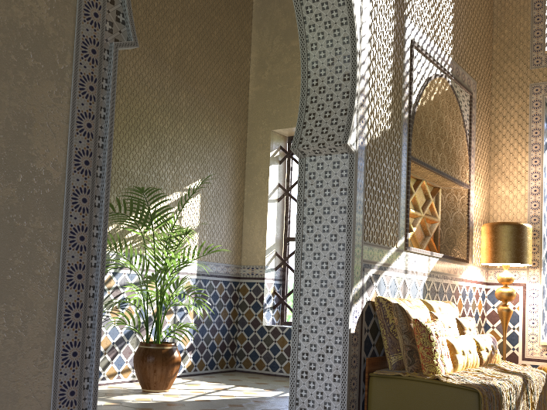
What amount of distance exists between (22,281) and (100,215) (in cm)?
70

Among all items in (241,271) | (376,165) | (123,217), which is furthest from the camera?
(241,271)

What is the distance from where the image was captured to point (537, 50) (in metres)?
11.4

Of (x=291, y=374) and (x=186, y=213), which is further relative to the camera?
(x=186, y=213)

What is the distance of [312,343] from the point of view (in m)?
7.31

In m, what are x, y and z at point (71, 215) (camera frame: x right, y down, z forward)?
(-1.23, 0.06, 4.16)

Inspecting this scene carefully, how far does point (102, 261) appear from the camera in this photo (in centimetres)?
430

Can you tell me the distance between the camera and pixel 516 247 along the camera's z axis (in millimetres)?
10116

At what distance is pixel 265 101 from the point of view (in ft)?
47.2

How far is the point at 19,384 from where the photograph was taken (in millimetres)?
3791

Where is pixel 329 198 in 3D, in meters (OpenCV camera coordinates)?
(0.60, -0.07, 7.45)

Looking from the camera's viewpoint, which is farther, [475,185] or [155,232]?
[155,232]

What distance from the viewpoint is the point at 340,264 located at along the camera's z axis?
23.8ft

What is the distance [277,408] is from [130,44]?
6160 millimetres

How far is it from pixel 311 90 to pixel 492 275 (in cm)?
536

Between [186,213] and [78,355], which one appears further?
[186,213]

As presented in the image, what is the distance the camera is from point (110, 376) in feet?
36.2

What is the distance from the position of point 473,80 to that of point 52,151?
27.3 ft

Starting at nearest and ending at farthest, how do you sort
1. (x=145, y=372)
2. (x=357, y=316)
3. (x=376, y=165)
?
(x=357, y=316)
(x=376, y=165)
(x=145, y=372)

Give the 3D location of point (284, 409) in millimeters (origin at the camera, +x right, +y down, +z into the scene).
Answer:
(149, 2813, 9261)

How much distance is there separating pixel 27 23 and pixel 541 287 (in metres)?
9.21

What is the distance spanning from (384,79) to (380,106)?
35cm

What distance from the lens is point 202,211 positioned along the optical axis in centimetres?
1319
